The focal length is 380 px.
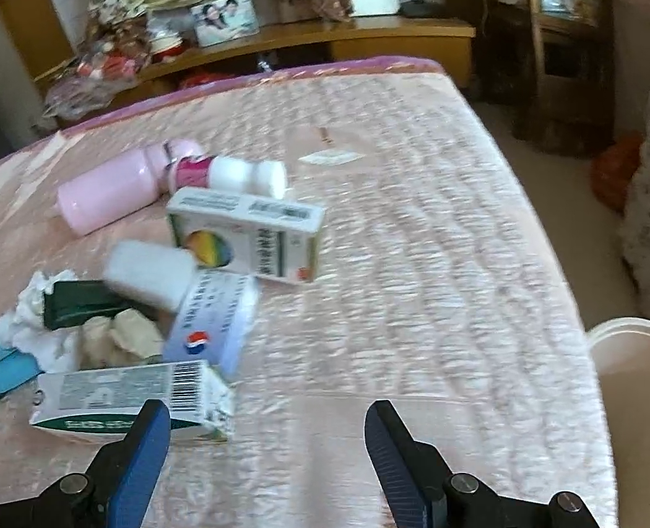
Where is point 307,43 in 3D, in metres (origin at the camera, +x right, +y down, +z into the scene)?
(-0.029, -0.768, 1.167)

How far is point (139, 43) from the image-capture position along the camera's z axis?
1.17 meters

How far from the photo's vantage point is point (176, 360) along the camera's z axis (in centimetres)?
21.0

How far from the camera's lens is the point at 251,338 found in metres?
0.24

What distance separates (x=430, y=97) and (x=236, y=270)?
39.8cm

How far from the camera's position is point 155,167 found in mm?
341

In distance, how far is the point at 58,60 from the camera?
1.29 meters

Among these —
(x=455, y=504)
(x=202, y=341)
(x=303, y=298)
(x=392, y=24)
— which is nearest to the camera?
(x=455, y=504)

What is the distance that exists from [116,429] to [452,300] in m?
0.21

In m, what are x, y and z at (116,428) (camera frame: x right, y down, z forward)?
(-0.103, 0.082, 0.157)

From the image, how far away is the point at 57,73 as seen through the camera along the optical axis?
47.27 inches

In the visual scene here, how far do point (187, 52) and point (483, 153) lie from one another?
1316 mm

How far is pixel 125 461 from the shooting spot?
73 mm

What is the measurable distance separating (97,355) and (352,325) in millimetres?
164

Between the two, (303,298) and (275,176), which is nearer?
(303,298)

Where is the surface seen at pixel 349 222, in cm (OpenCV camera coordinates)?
(2.0, -3.4, 31.1)

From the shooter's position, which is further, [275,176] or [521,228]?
[275,176]

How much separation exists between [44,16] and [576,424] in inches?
82.41

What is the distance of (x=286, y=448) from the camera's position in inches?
7.24

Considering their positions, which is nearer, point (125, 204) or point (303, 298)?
point (303, 298)

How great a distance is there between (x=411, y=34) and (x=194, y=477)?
4.552ft

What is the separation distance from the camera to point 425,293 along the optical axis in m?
0.25

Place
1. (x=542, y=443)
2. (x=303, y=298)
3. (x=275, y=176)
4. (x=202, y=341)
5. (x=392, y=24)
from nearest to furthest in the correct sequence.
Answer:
(x=542, y=443) → (x=202, y=341) → (x=303, y=298) → (x=275, y=176) → (x=392, y=24)
